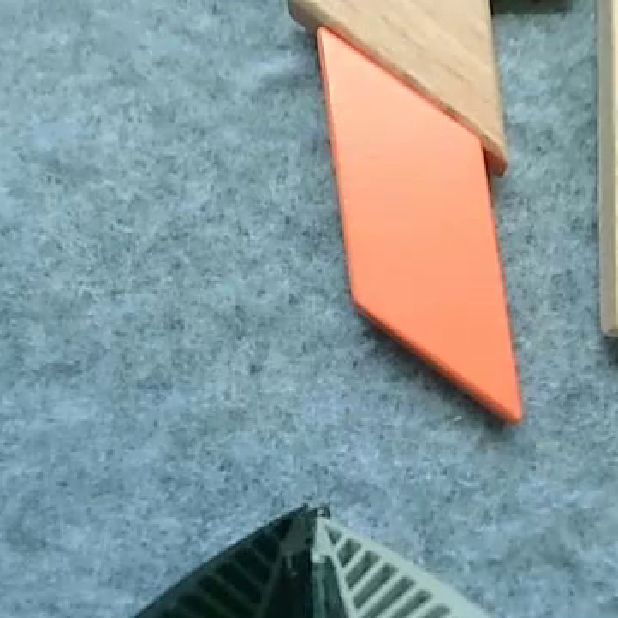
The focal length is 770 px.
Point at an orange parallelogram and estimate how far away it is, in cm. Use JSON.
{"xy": [420, 240], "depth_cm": 12.8}
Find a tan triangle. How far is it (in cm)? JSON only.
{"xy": [435, 43], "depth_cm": 13.1}
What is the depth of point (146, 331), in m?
0.137
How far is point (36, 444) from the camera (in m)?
0.135
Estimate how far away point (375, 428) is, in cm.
13.5
